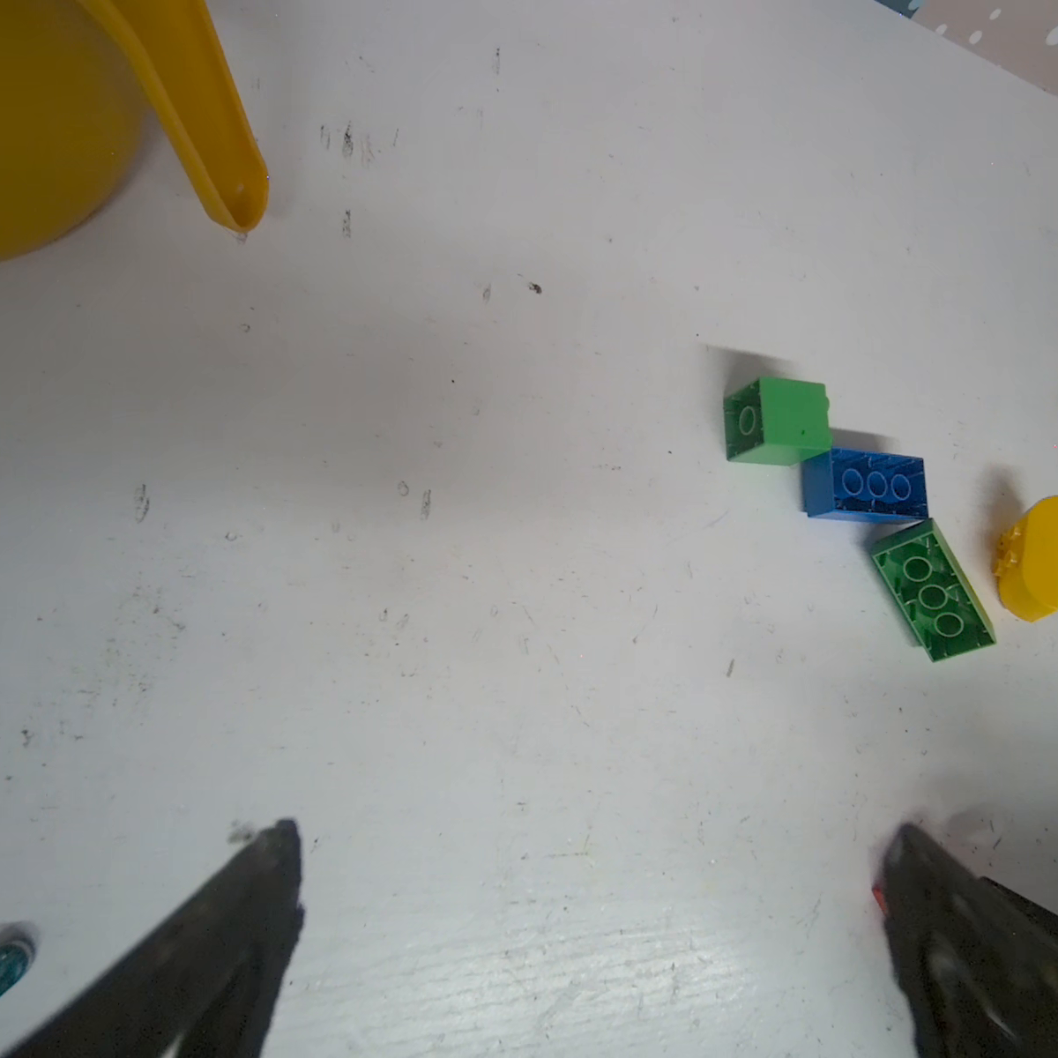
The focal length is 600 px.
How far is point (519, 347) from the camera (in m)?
0.272
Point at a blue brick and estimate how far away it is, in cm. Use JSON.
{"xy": [859, 487], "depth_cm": 30.2}
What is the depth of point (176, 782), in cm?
20.3
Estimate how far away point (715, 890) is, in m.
0.264
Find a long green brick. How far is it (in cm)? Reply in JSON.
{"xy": [918, 567], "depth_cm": 31.3}
